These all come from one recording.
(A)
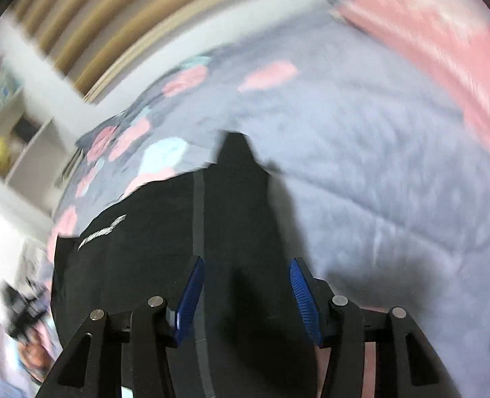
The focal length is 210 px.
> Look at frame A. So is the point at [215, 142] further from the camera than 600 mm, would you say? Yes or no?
no
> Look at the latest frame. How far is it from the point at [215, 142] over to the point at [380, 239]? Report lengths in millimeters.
313 mm
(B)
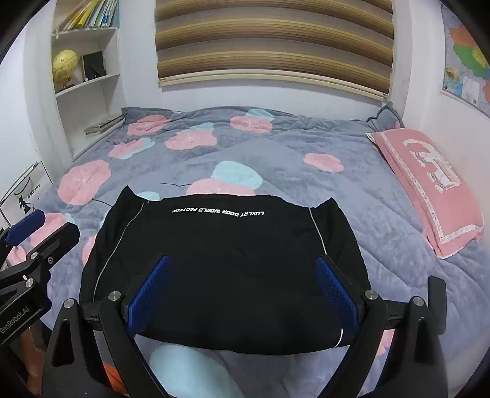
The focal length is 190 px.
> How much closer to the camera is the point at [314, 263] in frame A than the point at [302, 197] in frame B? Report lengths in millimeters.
345 mm
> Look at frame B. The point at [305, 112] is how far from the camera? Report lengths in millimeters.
976 mm
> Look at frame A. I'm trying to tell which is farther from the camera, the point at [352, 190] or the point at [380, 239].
the point at [352, 190]
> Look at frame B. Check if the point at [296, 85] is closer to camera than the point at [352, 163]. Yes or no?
no
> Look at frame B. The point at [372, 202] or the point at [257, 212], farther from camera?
the point at [372, 202]
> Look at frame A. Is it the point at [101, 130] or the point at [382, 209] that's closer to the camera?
the point at [382, 209]
